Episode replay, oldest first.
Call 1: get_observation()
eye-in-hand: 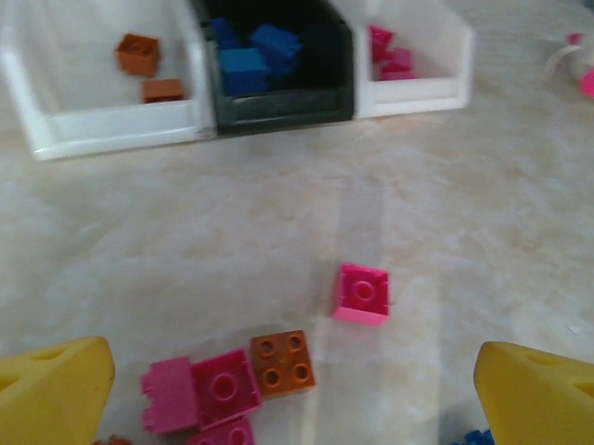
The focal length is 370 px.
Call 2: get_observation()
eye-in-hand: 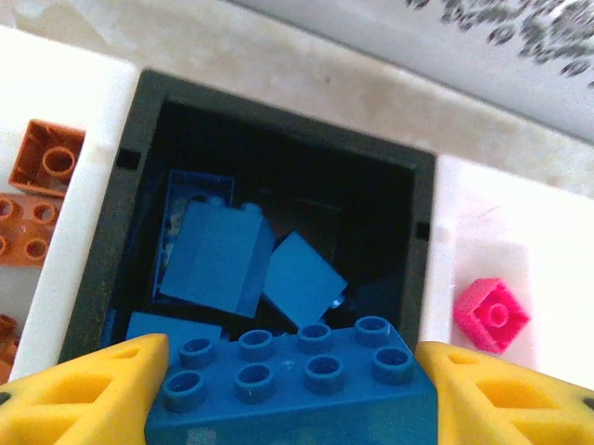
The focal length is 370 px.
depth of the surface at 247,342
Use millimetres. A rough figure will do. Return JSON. {"result_mm": 92}
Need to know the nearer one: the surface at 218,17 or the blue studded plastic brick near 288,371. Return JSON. {"result": "blue studded plastic brick near 288,371"}
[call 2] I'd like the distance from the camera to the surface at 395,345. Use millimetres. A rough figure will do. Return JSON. {"result_mm": 88}
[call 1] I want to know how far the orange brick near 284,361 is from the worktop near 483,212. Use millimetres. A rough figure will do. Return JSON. {"result_mm": 219}
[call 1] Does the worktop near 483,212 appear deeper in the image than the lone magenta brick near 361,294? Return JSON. {"result": true}
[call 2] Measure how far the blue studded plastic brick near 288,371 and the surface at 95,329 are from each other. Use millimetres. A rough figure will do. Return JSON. {"result_mm": 65}
